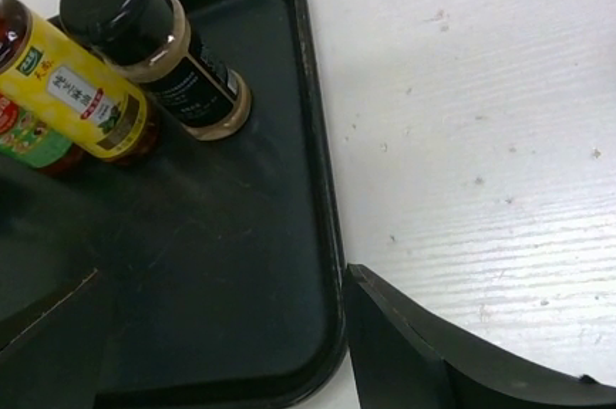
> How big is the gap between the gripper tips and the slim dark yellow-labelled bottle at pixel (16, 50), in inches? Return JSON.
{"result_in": 5.7}
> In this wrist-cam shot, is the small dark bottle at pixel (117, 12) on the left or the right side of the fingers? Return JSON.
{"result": "left"}
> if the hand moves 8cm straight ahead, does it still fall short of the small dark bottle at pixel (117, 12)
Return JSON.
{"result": true}
